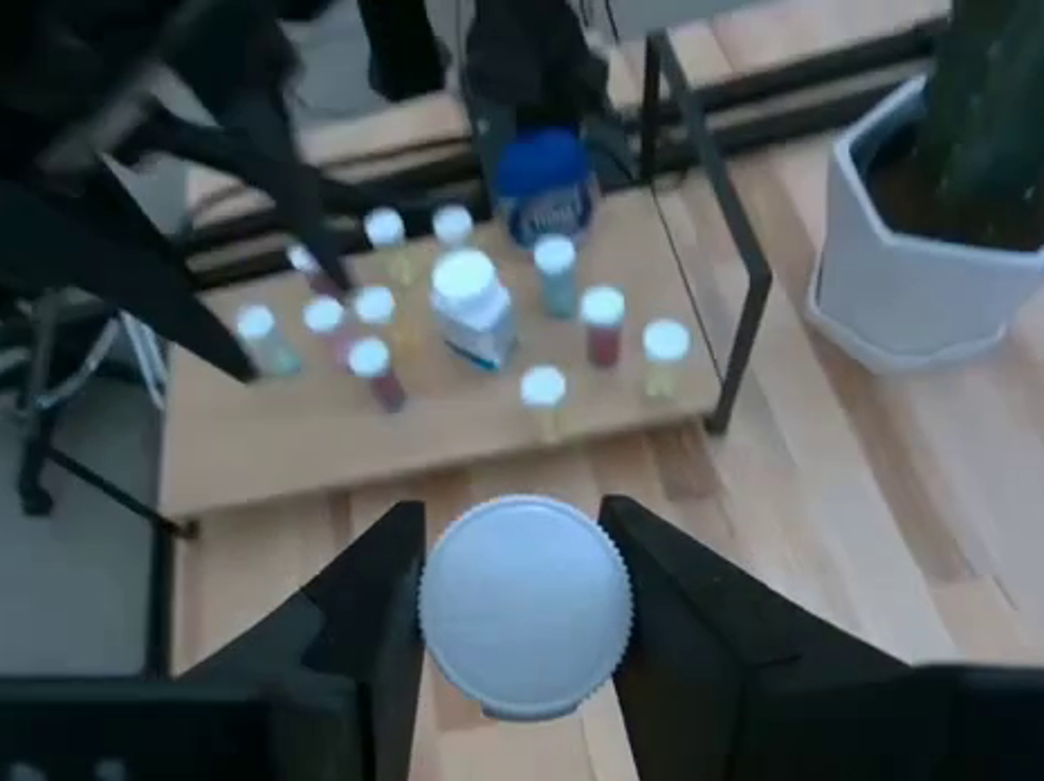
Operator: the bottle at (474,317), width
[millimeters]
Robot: 50
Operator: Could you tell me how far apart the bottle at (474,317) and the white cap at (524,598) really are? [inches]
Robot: 15.1
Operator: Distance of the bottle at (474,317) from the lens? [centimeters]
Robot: 46.4
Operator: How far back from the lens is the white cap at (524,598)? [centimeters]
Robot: 8.9
